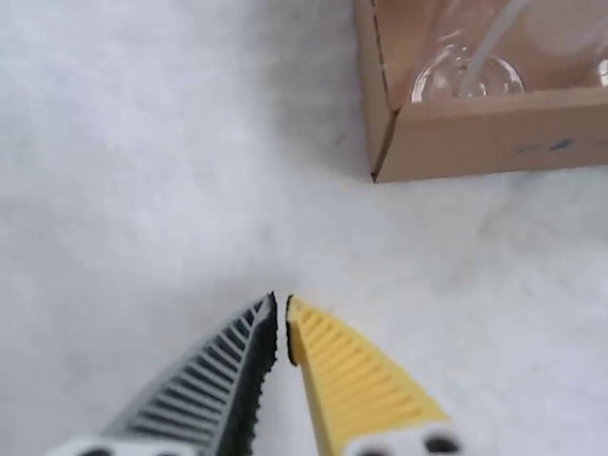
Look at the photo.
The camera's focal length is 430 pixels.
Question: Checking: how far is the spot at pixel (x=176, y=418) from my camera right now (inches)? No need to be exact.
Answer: ~3 in.

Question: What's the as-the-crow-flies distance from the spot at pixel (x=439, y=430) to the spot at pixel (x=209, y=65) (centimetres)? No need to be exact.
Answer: ~16 cm.

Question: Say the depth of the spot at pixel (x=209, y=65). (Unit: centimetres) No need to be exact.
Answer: ~18 cm.

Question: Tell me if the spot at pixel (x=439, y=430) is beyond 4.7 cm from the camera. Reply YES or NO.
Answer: YES.

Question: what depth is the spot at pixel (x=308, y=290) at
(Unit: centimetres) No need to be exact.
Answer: ~17 cm.

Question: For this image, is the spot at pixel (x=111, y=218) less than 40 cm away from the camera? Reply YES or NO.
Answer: YES.

